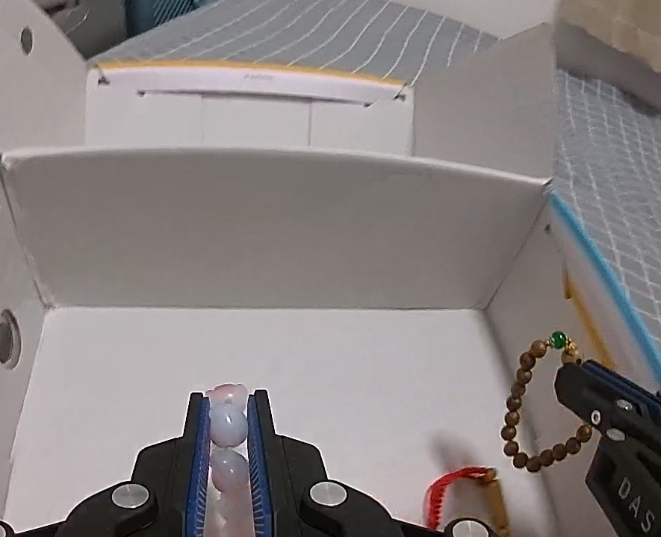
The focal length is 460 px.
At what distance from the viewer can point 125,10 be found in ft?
2.647

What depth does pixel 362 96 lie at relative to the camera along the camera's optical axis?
47.0 cm

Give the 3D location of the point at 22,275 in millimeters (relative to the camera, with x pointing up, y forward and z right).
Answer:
(-2, 226, -179)

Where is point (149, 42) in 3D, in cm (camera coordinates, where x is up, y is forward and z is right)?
(43.3, 74.1, -31.7)

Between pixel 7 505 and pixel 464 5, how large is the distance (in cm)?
132.6

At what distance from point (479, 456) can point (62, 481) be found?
0.243 metres

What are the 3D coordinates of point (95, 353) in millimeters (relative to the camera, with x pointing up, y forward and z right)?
(-52, 251, -142)

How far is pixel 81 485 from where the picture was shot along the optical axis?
0.634ft

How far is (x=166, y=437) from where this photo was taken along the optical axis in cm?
22.7

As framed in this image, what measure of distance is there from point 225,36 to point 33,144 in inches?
27.04

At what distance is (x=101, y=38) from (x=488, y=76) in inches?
29.81

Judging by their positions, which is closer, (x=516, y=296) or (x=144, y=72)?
(x=516, y=296)

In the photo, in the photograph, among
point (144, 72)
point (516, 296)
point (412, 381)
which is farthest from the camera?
point (144, 72)

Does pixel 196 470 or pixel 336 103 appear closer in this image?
pixel 196 470

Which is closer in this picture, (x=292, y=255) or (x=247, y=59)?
(x=292, y=255)

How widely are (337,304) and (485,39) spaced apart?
103.2cm

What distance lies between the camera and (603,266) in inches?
9.10

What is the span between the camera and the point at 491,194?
274 millimetres

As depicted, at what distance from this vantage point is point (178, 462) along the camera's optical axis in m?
0.084

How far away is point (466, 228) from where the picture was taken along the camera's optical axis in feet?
0.947

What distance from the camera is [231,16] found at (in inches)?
35.25

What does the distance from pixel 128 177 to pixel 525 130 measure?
269mm

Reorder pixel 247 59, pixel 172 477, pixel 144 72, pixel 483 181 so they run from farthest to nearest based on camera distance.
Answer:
pixel 247 59 → pixel 144 72 → pixel 483 181 → pixel 172 477
